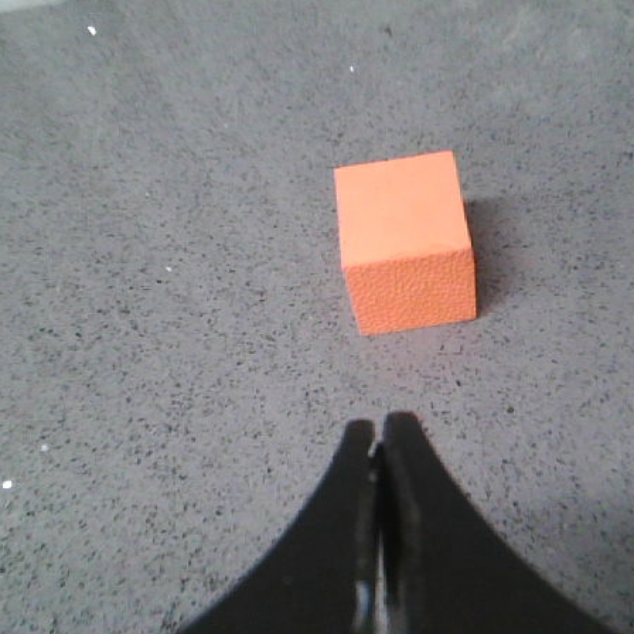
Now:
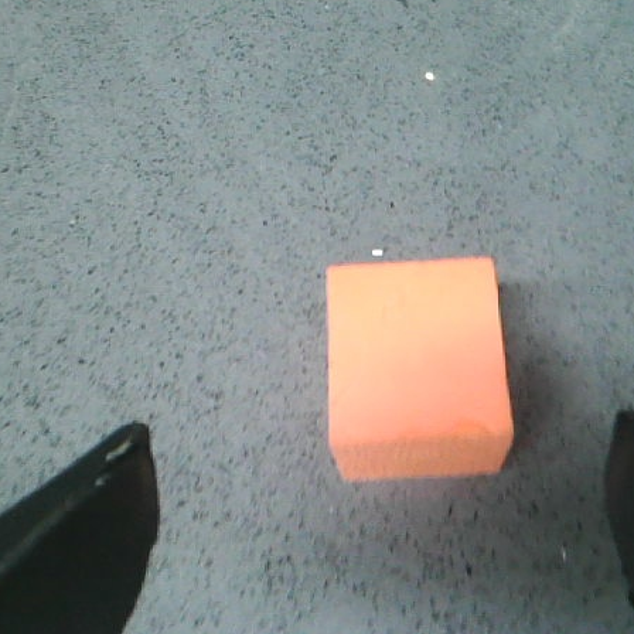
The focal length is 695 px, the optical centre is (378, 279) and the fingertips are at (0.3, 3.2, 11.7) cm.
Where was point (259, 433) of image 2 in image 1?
[295, 313]
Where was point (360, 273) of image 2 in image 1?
[357, 170]
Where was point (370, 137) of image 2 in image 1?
[367, 119]
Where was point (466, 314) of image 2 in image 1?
[434, 183]
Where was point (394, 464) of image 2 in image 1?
[394, 306]
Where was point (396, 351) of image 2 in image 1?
[385, 210]
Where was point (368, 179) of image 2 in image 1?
[367, 145]
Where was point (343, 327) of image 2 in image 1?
[347, 201]
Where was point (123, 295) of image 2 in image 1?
[188, 236]
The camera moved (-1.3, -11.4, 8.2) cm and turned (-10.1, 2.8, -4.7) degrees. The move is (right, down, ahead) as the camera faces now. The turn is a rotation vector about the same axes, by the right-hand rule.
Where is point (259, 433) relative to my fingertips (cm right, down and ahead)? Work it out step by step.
Same point in image 1: (295, 313)
Lens distortion: small
Without the rotation = (295, 313) rotated by (10.1, -2.8, 4.7) degrees = (262, 181)
Disparity in y = 181 - 433 = -252 px
Pixels from centre = 181 - 279 = -98 px
Depth = (focal length · move down - pixels from centre · move ahead) / disparity = (695 · (-11.4) - (-98) · 8.2) / (-252) = (-7923 - (-803.6)) / (-252) = -7119.4 / (-252) = 28.3 cm
Right of the camera = (x - centre x) · depth / focal length = (259 - 378) · 28.3 / 695 = -4.8 cm
Down from the camera = (y - centre y) · depth / focal length = (433 - 279) · 28.3 / 695 = 6.3 cm
Offset = (right, down, depth) - fingertips = (-4.8, 6.3, 28.3) - (0.3, 3.2, 11.7) = (-5.1, 3.1, 16.6) cm
If I closed now, would that point be between the fingertips? no
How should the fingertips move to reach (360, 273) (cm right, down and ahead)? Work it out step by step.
Same point in image 1: (357, 170)
Lens distortion: small
Without the rotation = (357, 170) rotated by (10.1, -2.8, 4.7) degrees = (336, 36)
Disparity in y = 36 - 273 = -237 px
Pixels from centre = 36 - 279 = -243 px
Depth = (focal length · move down - pixels from centre · move ahead) / disparity = (695 · (-11.4) - (-243) · 8.2) / (-237) = (-7923 - (-1992.6)) / (-237) = -5930.4 / (-237) = 25.0 cm
Right of the camera = (x - centre x) · depth / focal length = (360 - 378) · 25.0 / 695 = -0.6 cm
Down from the camera = (y - centre y) · depth / focal length = (273 - 279) · 25.0 / 695 = -0.2 cm
Offset = (right, down, depth) - fingertips = (-0.6, -0.2, 25.0) - (0.3, 3.2, 11.7) = (-0.9, -3.4, 13.3) cm
If I closed now, would that point be between the fingertips? no
